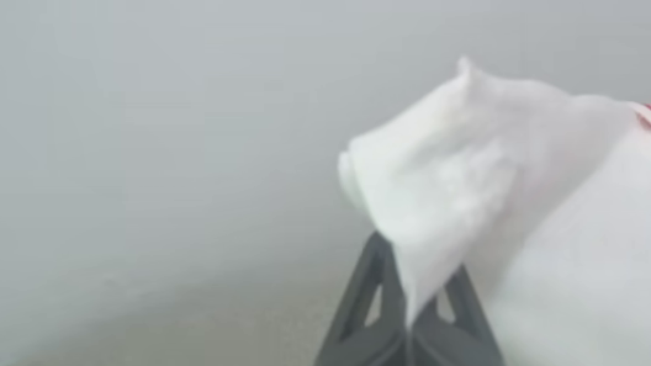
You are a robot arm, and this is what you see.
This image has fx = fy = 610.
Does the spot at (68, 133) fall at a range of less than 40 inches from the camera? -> Yes
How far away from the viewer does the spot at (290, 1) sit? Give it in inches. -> Approx. 19.1 inches
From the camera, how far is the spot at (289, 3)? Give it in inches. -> Approx. 19.1 inches
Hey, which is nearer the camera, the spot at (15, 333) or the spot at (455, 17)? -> The spot at (455, 17)
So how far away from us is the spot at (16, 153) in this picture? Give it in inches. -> Approx. 21.5 inches
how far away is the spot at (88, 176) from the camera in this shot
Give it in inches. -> Approx. 22.1 inches
